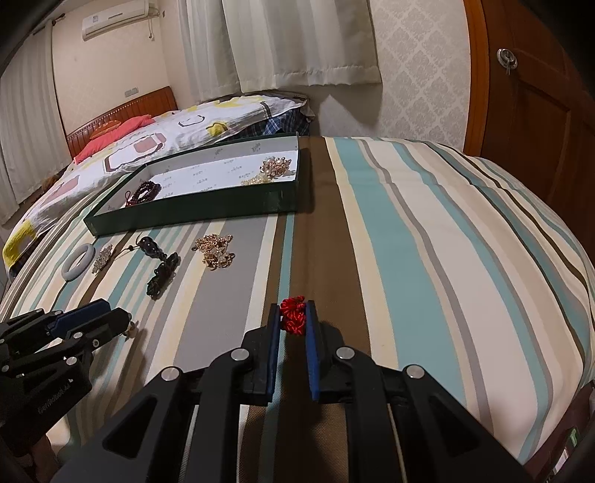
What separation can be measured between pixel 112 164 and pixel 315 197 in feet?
2.59

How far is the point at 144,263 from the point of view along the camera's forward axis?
200mm

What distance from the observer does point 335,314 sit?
5.51 inches

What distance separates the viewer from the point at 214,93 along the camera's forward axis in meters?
1.16

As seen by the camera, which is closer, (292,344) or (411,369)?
(411,369)

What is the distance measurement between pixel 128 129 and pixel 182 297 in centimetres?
230.2

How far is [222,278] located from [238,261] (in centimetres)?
2.1

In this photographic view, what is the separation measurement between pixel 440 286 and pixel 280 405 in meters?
0.14

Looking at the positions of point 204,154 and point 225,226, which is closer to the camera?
point 225,226

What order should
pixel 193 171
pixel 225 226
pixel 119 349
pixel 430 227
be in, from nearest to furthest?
pixel 119 349 → pixel 430 227 → pixel 225 226 → pixel 193 171

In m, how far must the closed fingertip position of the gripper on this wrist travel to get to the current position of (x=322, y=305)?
0.03

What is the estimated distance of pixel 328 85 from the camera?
2.539ft

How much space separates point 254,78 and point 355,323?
1282 millimetres

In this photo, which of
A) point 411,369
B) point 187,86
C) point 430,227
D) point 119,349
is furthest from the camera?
point 187,86

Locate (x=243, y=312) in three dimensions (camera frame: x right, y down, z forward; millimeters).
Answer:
(-32, 39, 149)

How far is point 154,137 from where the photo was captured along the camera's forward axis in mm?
700

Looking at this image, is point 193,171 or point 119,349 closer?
point 119,349

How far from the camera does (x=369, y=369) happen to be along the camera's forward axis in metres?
0.06

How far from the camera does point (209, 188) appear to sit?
30.1 cm

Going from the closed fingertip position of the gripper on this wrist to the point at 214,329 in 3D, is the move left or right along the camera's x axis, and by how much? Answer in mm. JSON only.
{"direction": "left", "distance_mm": 52}

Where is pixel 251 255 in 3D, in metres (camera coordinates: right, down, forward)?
(-0.033, 0.001, 0.190)

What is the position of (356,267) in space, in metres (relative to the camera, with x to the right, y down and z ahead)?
(0.049, 0.010, 0.166)

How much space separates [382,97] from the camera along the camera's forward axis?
0.66 metres

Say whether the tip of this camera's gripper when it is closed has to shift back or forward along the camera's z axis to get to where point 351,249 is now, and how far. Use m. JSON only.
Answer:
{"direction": "forward", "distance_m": 0.051}

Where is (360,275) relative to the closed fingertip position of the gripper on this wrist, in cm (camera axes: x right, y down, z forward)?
(4.9, -2.2, 3.1)

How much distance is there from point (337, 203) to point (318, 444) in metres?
0.21

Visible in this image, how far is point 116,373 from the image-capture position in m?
0.11
